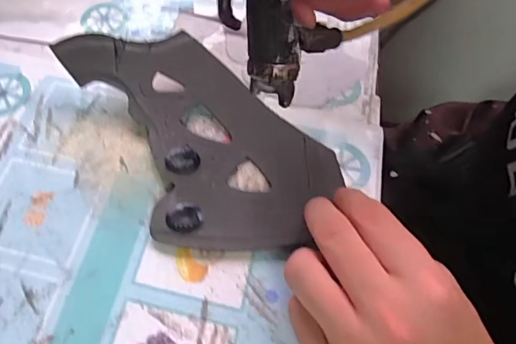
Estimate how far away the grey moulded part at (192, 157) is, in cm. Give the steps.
Endpoints: (60, 40), (308, 244)
Actual size ≈ 22.5 cm
Apparent size = √((308 − 60)² + (244 − 40)²) = 321 px
Focal length ≈ 450 px
Depth = focal length × actual size / apparent size = 450 × 22.5 / 321 = 31.5 cm
